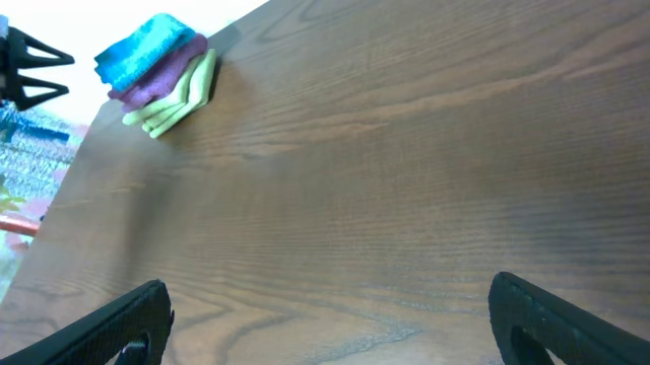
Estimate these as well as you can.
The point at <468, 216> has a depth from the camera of 23.7 centimeters.
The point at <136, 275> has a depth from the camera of 46.2 centimeters.
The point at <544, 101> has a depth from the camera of 23.9 centimeters.
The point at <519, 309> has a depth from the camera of 8.0 centimeters.
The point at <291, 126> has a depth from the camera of 40.0 centimeters.
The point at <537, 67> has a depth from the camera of 25.3 centimeters.
